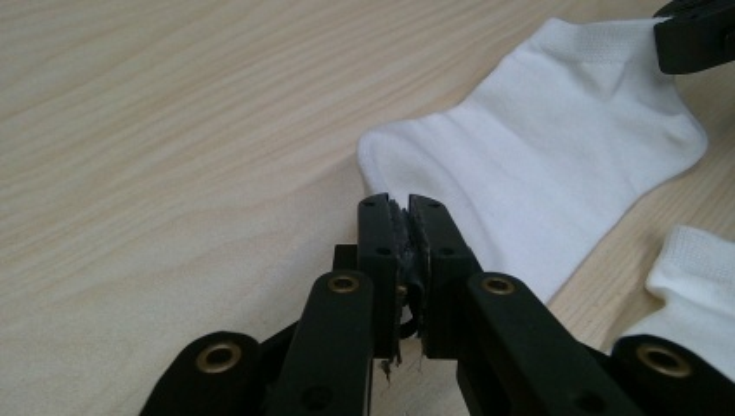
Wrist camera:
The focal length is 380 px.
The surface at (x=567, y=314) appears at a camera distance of 0.129m.
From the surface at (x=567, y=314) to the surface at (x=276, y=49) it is 0.170m.
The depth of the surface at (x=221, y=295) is 0.120m.
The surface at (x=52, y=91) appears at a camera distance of 0.154m.
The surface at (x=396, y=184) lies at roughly 0.135m from the camera.
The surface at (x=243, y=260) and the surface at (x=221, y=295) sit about 0.013m from each other.
